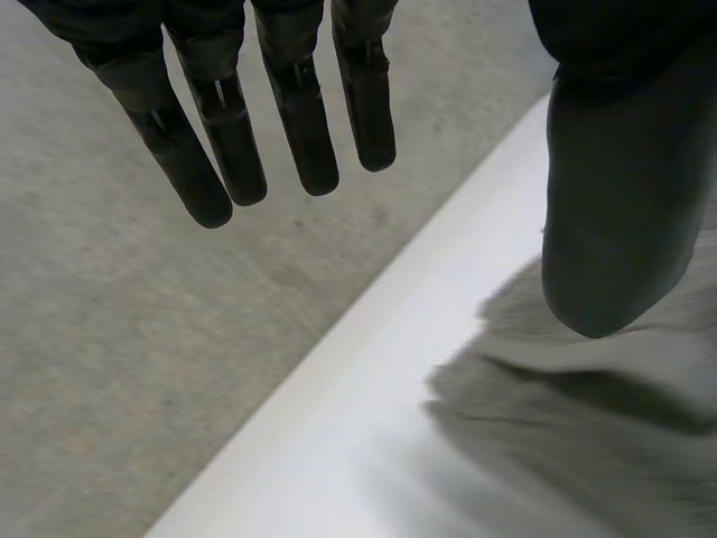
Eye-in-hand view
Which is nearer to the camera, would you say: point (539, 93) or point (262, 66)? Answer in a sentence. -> Of point (262, 66) and point (539, 93), the one nearer the lens is point (262, 66).
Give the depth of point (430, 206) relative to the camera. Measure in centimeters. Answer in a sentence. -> From the lens, point (430, 206) is about 64.9 centimetres away.
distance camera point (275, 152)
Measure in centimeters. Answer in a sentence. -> Measured from the camera, point (275, 152) is 59.5 centimetres away.
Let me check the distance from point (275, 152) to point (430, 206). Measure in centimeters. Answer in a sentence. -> In the real scene, point (275, 152) and point (430, 206) are separated by 23.5 centimetres, point to point.
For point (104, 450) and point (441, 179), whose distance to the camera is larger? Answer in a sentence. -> Comparing point (104, 450) with point (441, 179), the object at greater depth is point (441, 179).
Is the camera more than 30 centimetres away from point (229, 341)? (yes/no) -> yes
